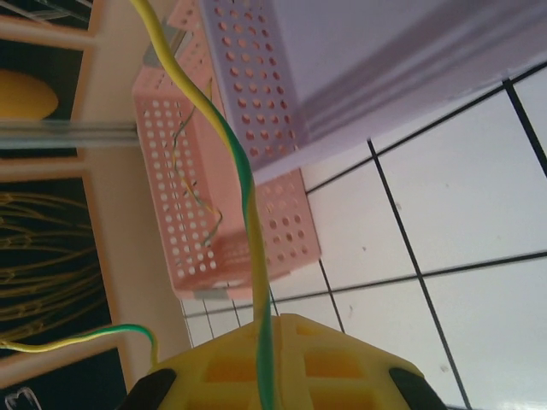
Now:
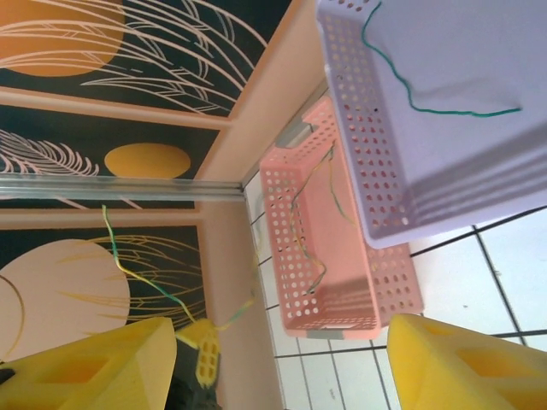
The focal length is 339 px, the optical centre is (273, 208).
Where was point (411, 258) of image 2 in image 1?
[307, 196]
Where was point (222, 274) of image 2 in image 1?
[119, 232]
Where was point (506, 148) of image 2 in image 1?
[408, 41]
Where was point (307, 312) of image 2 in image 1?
[202, 268]
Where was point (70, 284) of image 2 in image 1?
out of view
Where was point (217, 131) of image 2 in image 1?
[80, 53]
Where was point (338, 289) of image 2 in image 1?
[235, 238]
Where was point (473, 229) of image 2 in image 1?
[372, 153]
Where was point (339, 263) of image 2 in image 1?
[235, 208]
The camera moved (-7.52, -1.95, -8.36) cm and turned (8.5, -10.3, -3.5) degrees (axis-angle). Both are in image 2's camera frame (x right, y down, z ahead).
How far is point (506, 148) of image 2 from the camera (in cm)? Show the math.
In image 1: (408, 41)
Lens distortion: small
Without the rotation = (408, 41) rotated by (-8.5, 10.3, 3.5) degrees = (483, 98)
Disparity in y = 98 - 148 = -50 px
Pixels from centre = 98 - 208 = -110 px
Depth = (focal length · move down - pixels from centre · move ahead) / disparity = (339 · (-1.95) - (-110) · (-8.36)) / (-50) = (-661.05 - 919.6) / (-50) = -1580.65 / (-50) = 31.6 cm
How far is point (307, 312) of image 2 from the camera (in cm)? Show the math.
In image 1: (202, 268)
Lens distortion: small
Without the rotation = (202, 268) rotated by (-8.5, 10.3, 3.5) degrees = (257, 317)
Disparity in x = 257 - 307 = -50 px
Pixels from centre = 257 - 273 = -16 px
Depth = (focal length · move right - pixels from centre · move ahead) / disparity = (339 · (-7.52) - (-16) · (-8.36)) / (-50) = (-2549.28 - 133.76) / (-50) = -2683.04 / (-50) = 53.7 cm
